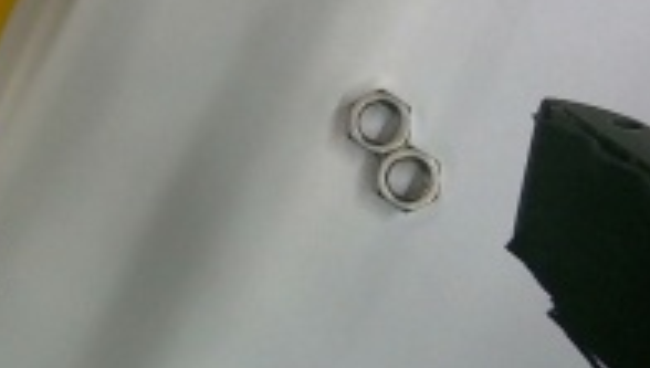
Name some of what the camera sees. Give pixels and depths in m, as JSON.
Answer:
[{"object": "nuts", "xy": [392, 154], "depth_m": 0.260}]

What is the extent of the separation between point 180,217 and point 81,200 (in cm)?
3.9

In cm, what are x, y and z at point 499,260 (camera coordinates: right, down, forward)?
(5.8, 2.6, 26.8)

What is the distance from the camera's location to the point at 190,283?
0.266 metres

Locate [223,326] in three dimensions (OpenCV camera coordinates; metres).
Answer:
(-0.038, 0.052, 0.267)

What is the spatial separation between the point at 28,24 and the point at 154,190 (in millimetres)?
81

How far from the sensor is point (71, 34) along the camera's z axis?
258 mm

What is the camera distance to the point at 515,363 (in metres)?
0.271

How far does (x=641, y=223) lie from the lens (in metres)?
0.086

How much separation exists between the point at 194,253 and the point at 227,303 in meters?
0.022

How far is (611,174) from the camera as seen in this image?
9.0cm

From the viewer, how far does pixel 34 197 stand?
26.2 cm

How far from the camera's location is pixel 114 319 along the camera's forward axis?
26.6 cm

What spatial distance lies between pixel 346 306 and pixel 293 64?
0.291 ft

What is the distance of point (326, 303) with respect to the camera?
10.54 inches
